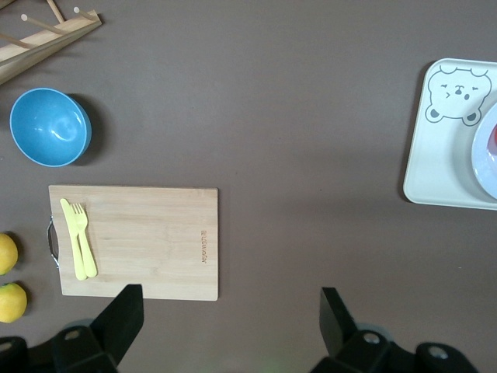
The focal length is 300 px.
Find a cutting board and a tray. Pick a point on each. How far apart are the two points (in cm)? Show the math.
Cutting board: pixel (152, 236), depth ≈ 60.0 cm
Tray: pixel (460, 87), depth ≈ 54.4 cm
Difference across the image ≈ 64.2 cm
Depth difference = 60.0 - 54.4 = 5.6 cm
Total distance = √(difference across the image² + depth difference²) = √(64.2² + 5.6²) = 64.4 cm
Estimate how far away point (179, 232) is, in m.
0.598
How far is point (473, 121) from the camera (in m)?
0.556
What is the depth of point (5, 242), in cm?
59.2
